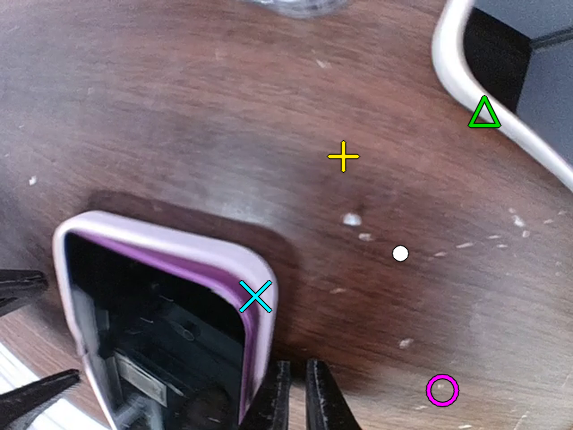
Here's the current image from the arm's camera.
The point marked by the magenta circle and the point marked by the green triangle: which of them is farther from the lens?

point marked by the magenta circle

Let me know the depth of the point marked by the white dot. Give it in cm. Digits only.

7.6

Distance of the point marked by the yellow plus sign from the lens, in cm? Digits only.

7.2

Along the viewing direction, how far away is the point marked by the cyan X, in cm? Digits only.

7.7

